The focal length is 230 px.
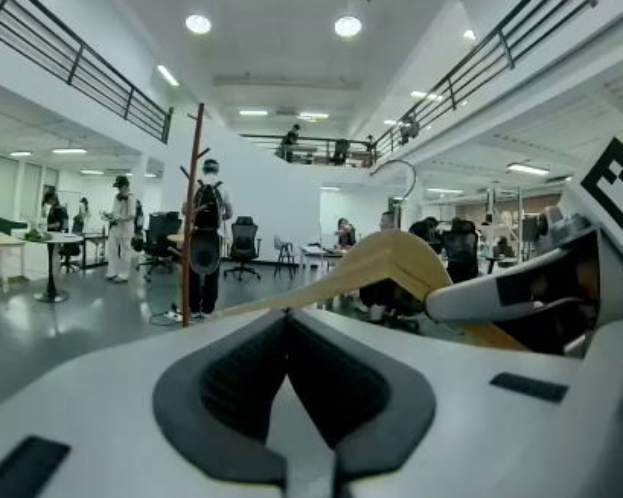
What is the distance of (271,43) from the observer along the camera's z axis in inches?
155.83

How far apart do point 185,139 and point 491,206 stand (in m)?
6.51

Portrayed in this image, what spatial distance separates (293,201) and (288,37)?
395.5 centimetres

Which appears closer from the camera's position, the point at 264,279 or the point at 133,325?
the point at 133,325

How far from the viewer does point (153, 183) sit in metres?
5.47

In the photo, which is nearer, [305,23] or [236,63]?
[305,23]

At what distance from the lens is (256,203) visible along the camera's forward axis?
5285mm

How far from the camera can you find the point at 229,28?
3.39m

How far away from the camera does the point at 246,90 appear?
5.82m

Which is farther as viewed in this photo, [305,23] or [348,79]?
[348,79]

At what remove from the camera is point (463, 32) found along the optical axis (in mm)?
3128

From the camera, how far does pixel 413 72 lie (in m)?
4.63

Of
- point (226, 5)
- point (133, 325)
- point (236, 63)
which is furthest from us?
point (236, 63)

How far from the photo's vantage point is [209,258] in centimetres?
248.6

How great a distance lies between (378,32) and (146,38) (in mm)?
5417

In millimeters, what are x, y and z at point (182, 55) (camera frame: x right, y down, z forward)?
(-3329, -4903, 4026)

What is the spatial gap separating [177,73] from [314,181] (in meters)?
4.79

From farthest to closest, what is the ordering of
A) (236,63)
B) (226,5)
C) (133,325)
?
(236,63)
(226,5)
(133,325)

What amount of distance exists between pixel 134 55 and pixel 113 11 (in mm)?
1174

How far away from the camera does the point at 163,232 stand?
4426 mm

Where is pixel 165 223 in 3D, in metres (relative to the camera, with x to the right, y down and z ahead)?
(-3.174, -0.456, 4.426)

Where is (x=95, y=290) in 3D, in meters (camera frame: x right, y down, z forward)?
(-3.080, 0.776, 2.583)

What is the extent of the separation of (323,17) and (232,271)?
18.933ft
